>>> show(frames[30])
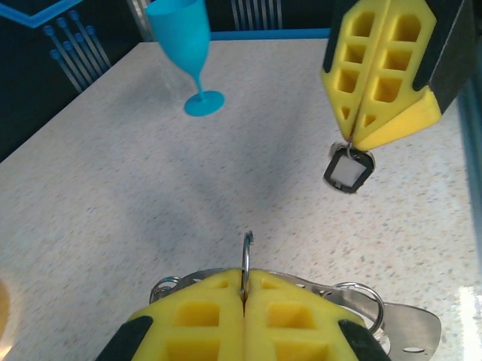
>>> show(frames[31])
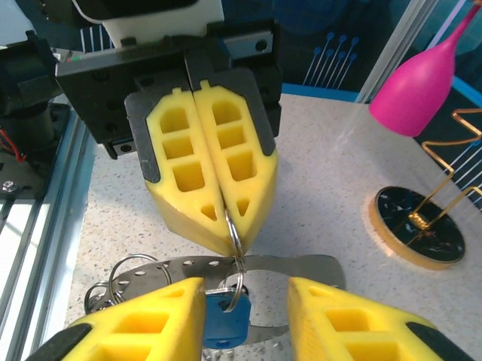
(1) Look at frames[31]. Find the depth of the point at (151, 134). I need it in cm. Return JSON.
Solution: {"estimate_cm": 10.9}
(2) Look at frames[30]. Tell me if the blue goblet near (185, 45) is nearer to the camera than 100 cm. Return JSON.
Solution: {"estimate": true}
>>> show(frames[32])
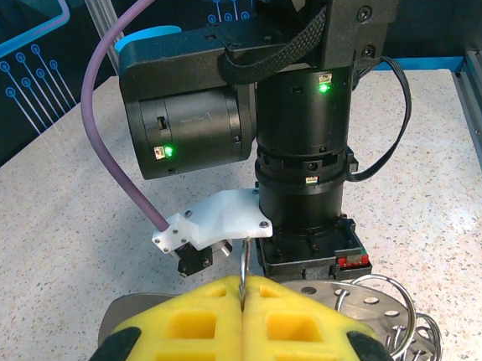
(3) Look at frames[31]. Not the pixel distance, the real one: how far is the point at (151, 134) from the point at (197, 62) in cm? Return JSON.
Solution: {"estimate_cm": 3.7}
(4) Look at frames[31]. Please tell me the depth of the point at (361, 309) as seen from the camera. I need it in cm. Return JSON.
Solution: {"estimate_cm": 7.0}
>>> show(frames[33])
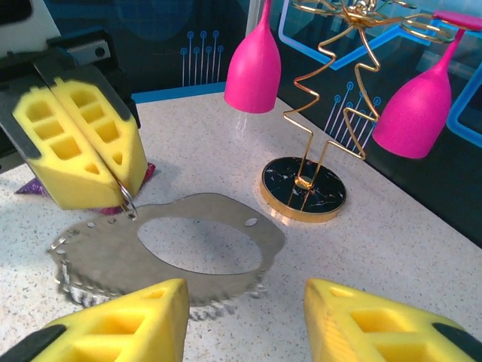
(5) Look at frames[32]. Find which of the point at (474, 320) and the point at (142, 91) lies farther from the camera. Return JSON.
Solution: {"estimate": "point at (474, 320)"}
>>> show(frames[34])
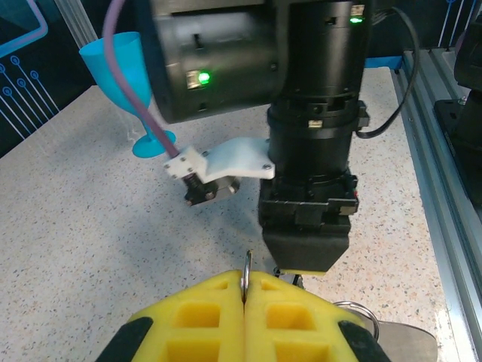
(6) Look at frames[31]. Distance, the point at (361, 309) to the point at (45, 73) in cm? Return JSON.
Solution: {"estimate_cm": 39.4}
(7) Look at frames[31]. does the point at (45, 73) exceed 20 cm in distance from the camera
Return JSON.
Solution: {"estimate": true}
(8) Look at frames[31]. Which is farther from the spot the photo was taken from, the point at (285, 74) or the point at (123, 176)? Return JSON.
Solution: {"estimate": "point at (285, 74)"}
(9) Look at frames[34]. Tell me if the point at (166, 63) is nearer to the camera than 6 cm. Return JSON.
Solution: {"estimate": false}
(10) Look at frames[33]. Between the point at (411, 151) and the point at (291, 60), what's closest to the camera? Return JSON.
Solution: {"estimate": "point at (411, 151)"}
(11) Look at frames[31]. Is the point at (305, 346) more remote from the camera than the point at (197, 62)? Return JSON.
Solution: {"estimate": false}
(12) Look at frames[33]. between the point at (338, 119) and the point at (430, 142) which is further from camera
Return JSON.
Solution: {"estimate": "point at (338, 119)"}
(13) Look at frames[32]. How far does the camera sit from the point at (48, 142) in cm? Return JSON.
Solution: {"estimate_cm": 58.1}
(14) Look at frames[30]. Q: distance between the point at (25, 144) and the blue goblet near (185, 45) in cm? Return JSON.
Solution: {"estimate_cm": 37.1}
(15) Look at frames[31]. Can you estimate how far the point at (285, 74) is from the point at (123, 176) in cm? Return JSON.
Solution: {"estimate_cm": 53.6}
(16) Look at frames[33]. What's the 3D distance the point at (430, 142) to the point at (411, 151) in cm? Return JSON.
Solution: {"estimate_cm": 2.5}
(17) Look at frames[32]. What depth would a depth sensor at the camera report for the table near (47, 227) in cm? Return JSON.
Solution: {"estimate_cm": 41.6}
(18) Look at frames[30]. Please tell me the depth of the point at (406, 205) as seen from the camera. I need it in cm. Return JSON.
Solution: {"estimate_cm": 31.4}
